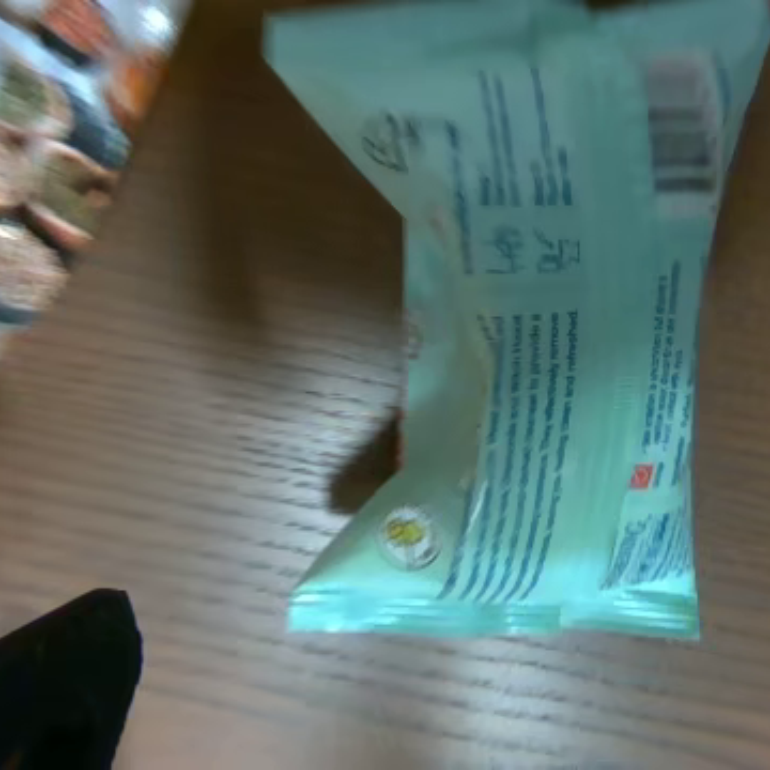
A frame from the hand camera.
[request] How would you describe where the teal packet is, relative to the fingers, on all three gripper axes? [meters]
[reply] 0.014 m right, 0.062 m up, 0.040 m forward
